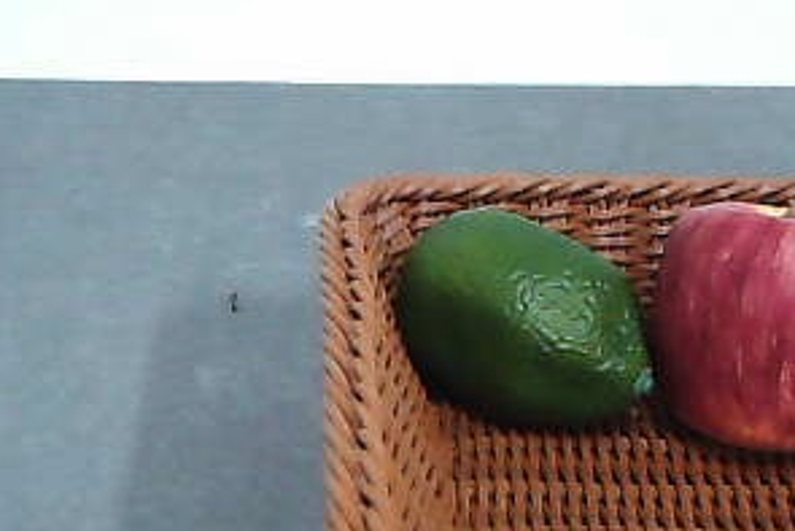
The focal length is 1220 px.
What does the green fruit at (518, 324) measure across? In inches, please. Somewhere near 2.3 in.
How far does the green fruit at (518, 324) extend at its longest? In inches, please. I'd say 3.2 in.
